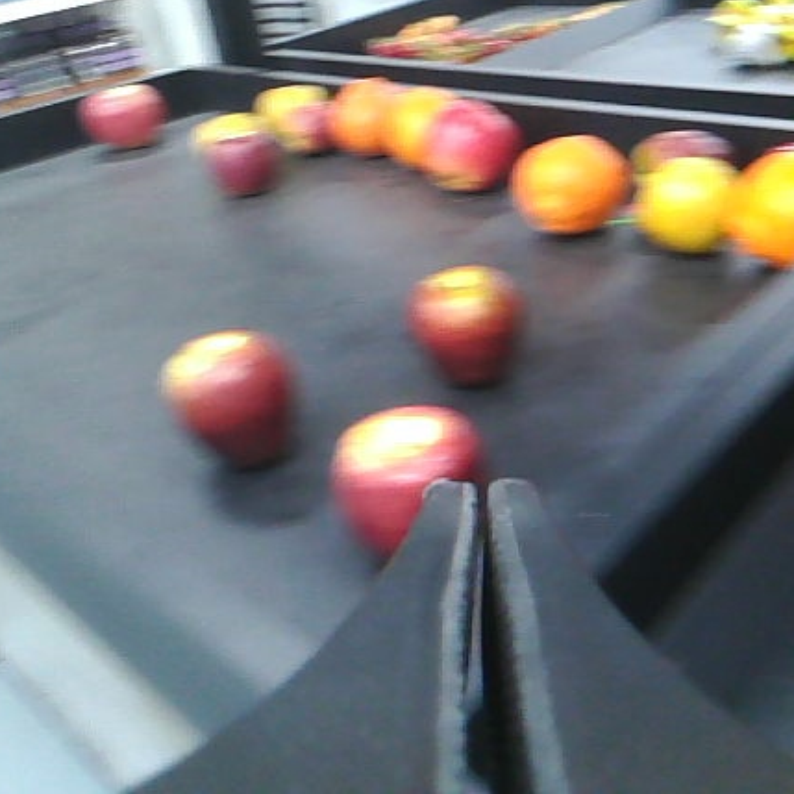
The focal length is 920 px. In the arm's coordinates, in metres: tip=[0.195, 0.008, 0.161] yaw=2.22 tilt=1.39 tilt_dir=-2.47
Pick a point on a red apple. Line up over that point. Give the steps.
Red apple: at (398, 450)
Going straight down, the gripper lands: below the image
Offset right in the image ≈ -0.058 m
Offset up in the image ≈ 0.274 m
Image right, in the arm's axes = (cos(yaw), sin(yaw)) = (cos(2.22), sin(2.22)) = (-0.605, 0.797)
Image up, in the arm's axes = (-sin(yaw), cos(yaw)) = (-0.797, -0.605)
Move = offset right × image right + offset up × image up = -0.058 × (-0.605, 0.797) + 0.274 × (-0.797, -0.605) = (-0.183, -0.212) m
Target = tip + move = (0.195, 0.008) + (-0.183, -0.212) = (0.012, -0.204) m
Distance to move = √((-0.183)² + (-0.212)²) = 0.280 m
Already lined up (within 0.02 m)? 0.280 ≥ 0.02, so no
